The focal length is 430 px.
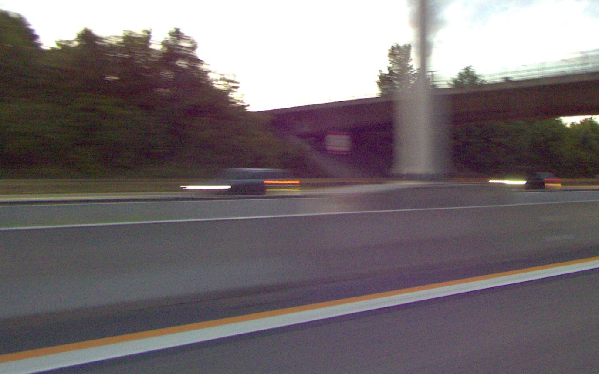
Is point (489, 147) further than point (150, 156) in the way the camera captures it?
Yes

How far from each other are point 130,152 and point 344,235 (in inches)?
1164

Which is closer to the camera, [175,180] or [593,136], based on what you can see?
[175,180]

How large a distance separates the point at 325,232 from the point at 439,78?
508cm

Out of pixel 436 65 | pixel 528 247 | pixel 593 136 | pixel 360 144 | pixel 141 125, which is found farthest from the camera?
pixel 593 136

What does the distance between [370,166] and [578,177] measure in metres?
29.2

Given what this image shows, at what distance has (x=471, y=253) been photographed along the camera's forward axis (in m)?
6.49

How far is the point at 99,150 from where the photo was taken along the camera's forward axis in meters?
31.6

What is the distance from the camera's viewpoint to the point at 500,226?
275 inches

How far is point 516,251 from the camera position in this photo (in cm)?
691

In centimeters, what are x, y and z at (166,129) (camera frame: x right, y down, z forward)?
(-1005, -424, 3397)

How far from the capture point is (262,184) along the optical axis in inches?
877

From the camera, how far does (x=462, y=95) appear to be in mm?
30567

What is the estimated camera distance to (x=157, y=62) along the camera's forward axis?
37.4m

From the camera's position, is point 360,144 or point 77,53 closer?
point 77,53

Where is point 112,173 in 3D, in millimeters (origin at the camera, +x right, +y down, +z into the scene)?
(-12754, -945, 31066)

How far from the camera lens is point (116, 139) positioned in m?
31.6

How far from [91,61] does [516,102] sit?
103 feet

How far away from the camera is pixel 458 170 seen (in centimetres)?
4470

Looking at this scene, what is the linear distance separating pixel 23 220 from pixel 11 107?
22788 millimetres

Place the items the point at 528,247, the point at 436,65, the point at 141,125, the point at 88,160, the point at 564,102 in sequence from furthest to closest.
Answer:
the point at 141,125 → the point at 88,160 → the point at 564,102 → the point at 436,65 → the point at 528,247

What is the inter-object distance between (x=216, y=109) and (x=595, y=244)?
3387 cm

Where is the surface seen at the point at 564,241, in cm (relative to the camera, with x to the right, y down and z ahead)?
(488, 98, 748)
